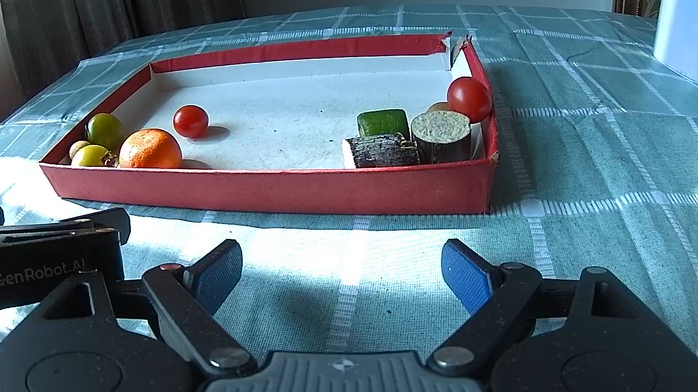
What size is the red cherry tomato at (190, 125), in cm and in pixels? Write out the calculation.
Physical size ≈ 2.6 cm
Opposite edges: (190, 104), (190, 139)
Size in the image = 139 − 104 = 35 px
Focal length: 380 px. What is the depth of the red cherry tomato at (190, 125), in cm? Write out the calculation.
Depth = focal length × physical size ÷ size in the image = 380 × 2.6 ÷ 35 = 28.2 cm
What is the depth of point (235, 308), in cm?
15.6
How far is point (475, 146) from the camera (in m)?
0.201
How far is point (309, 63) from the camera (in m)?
0.344
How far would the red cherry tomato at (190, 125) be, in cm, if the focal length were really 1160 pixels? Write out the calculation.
Depth = focal length × physical size ÷ size in the image = 1160 × 2.6 ÷ 35 = 86.2 cm
